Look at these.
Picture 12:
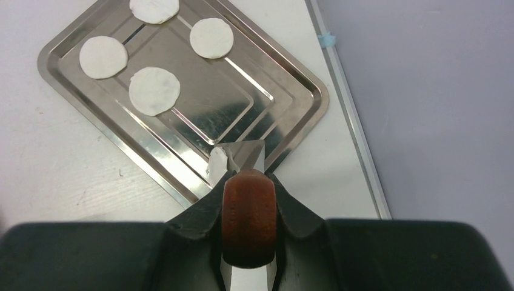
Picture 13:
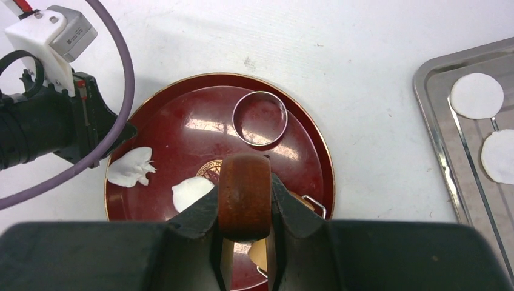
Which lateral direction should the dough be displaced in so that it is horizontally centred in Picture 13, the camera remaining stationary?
left
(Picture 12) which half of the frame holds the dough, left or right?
left
